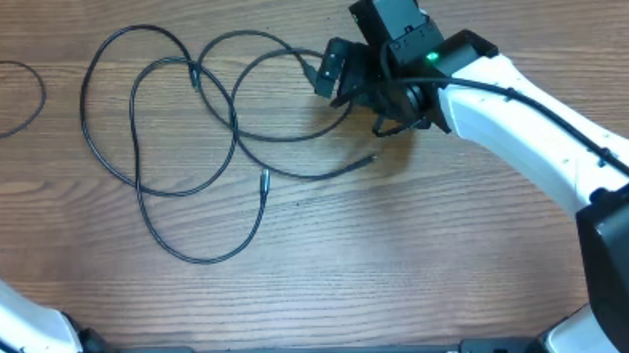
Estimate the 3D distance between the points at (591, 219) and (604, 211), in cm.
1.0
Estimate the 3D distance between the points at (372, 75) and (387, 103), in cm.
3.4
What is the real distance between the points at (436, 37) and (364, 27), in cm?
7.0
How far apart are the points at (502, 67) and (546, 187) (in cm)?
10.8
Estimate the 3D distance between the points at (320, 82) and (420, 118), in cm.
11.9
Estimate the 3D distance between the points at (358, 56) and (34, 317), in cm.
41.1
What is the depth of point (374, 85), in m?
0.76
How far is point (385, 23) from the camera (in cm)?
67.6
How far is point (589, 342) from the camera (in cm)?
59.3
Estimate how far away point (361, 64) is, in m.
0.80
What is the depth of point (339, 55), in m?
0.81
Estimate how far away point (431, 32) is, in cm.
68.3
